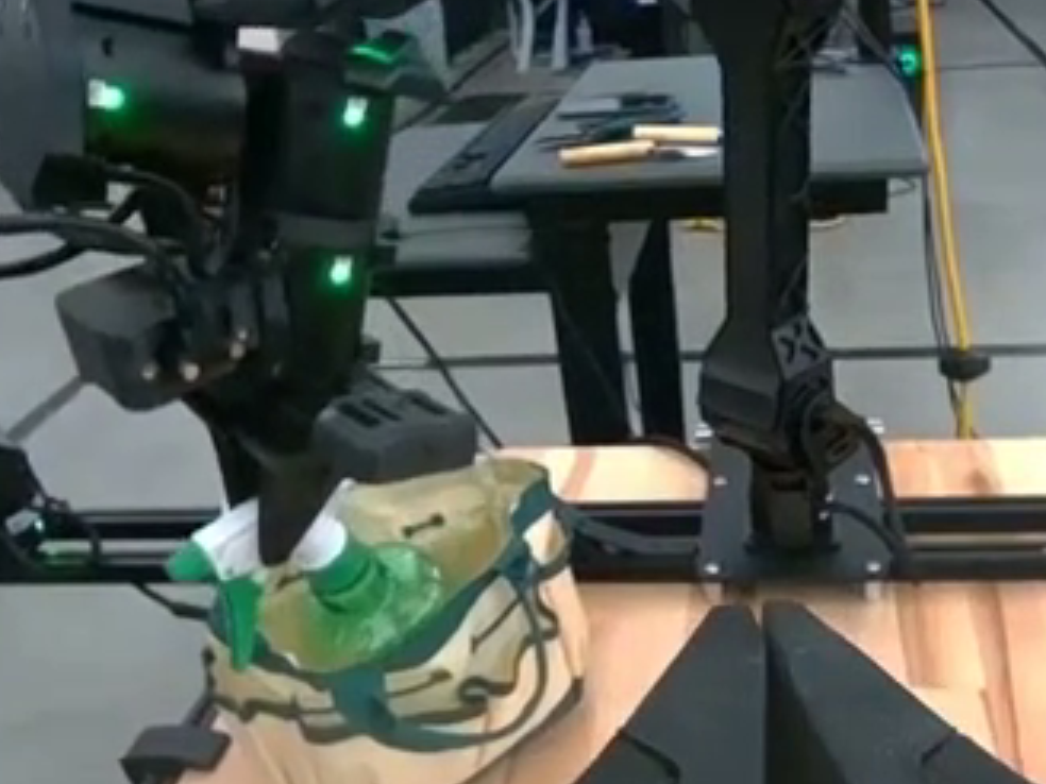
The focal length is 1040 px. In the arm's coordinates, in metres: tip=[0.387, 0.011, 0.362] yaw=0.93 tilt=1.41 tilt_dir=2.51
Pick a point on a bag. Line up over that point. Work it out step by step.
Bag: pixel (397, 658)
Where the gripper would land: below the picture
Gap right in the picture ~ -0.151 m
Gap up in the picture ~ 0.289 m
Picture right, in the arm's axes = (cos(yaw), sin(yaw)) = (cos(0.93), sin(0.93)) = (0.598, 0.802)
Picture up, in the arm's axes = (-sin(yaw), cos(yaw)) = (-0.802, 0.598)
Move = gap right * picture right + gap up * picture up = -0.151 * (0.598, 0.802) + 0.289 * (-0.802, 0.598) = (-0.322, 0.052) m
Goal = tip + move = (0.387, 0.011) + (-0.322, 0.052) = (0.065, 0.063) m
Distance to move = sqrt((-0.322)**2 + 0.052**2) = 0.326 m
Lined up before moving (within 0.02 m)? 0.326 >= 0.02, so no
